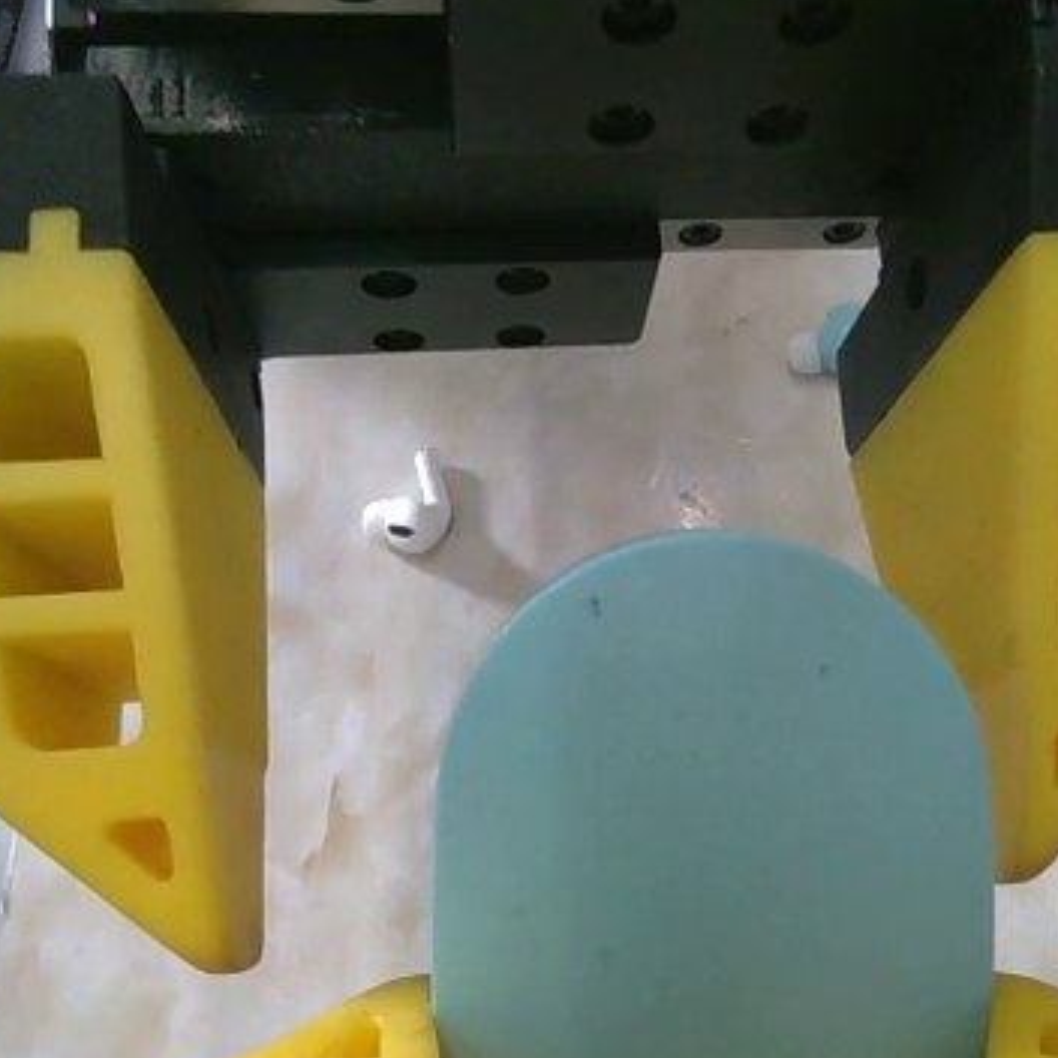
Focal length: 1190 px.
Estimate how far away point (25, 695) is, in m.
0.097
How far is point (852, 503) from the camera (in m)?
0.330
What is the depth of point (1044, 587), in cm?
11.0
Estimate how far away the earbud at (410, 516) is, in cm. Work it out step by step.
Physical span ≈ 2.3 cm
Opposite edges: (386, 542), (444, 481)
Apparent span = √((444 - 386)² + (542 - 481)²) = 84 px
Depth = focal length · physical span / apparent span = 1190 · 2.3 / 84 = 32.6 cm
